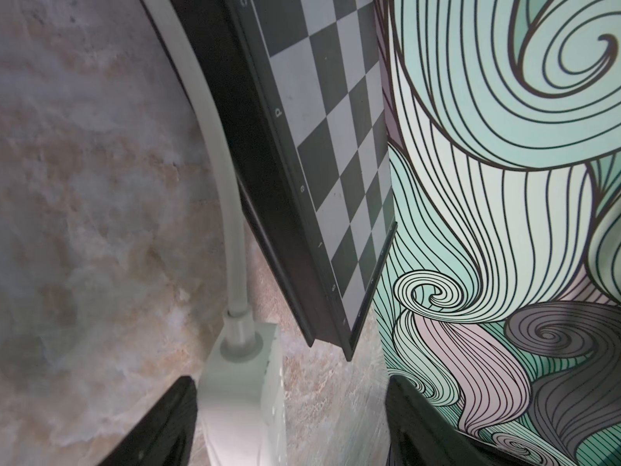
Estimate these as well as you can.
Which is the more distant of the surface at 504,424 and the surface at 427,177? surface at 504,424
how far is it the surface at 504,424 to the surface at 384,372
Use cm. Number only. 27.8
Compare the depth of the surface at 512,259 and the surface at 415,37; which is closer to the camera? surface at 415,37
